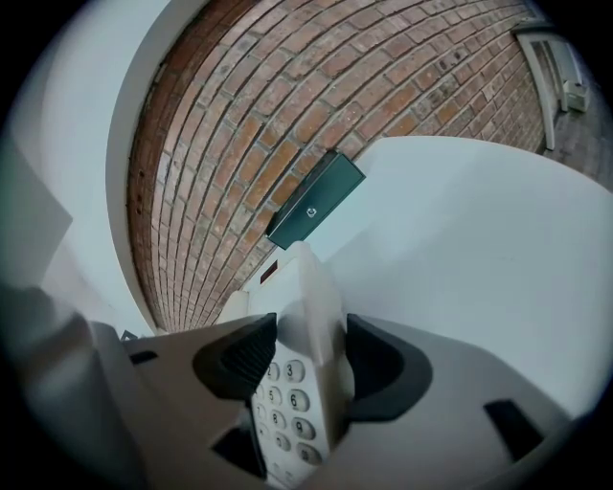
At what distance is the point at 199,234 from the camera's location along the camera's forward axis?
500 mm

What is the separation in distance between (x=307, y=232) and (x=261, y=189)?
0.213m

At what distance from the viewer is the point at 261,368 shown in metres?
0.072

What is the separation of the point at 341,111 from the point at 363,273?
39.2 cm

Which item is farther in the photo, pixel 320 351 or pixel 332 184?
pixel 332 184

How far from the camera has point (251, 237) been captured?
1.664ft

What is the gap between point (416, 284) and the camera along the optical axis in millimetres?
115

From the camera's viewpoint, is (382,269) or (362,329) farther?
(382,269)

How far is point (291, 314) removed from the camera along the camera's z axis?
0.095 metres

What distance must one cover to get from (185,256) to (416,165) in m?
0.865

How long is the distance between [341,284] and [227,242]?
1.619ft

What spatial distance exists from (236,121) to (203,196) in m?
0.261

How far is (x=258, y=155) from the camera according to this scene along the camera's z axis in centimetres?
35.0

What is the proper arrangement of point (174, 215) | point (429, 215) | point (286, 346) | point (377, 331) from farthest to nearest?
point (174, 215) > point (429, 215) > point (286, 346) > point (377, 331)

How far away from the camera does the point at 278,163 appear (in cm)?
36.4

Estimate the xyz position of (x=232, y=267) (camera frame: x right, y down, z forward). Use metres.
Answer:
(-0.341, 0.098, 0.597)

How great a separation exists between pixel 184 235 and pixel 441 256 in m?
0.760

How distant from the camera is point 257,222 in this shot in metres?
0.471

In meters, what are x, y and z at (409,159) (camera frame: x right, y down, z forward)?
(0.159, -0.136, 0.183)

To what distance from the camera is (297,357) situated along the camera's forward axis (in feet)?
0.252

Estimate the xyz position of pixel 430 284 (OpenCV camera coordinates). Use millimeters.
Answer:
(107, 35, 104)

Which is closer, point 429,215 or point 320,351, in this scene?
point 320,351

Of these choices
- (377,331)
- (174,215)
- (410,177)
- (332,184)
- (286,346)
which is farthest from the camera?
(174,215)
